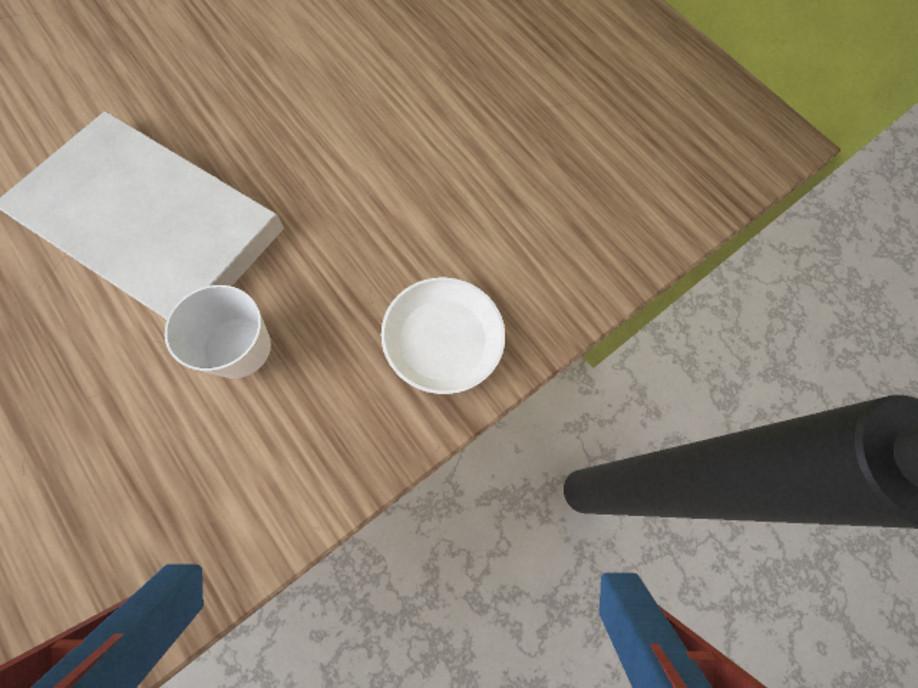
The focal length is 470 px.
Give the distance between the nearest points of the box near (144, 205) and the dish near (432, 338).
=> 10.9 centimetres
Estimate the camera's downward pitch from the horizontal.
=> 70 deg
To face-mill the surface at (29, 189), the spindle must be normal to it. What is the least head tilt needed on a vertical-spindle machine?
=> 0 deg
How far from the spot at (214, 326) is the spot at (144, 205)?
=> 10.5 centimetres
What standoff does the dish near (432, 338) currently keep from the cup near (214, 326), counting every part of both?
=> 7.6 centimetres
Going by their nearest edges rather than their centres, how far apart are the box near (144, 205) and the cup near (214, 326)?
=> 0.9 centimetres
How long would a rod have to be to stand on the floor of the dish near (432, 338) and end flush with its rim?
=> 1.3 centimetres
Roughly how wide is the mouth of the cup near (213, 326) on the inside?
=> 5.5 centimetres
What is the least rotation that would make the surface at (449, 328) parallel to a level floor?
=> 0 deg
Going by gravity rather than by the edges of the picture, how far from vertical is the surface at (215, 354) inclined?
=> 90 deg
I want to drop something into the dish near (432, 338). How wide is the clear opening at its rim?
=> 8.3 centimetres
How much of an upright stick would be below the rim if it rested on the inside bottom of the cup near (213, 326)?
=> 3.9 centimetres
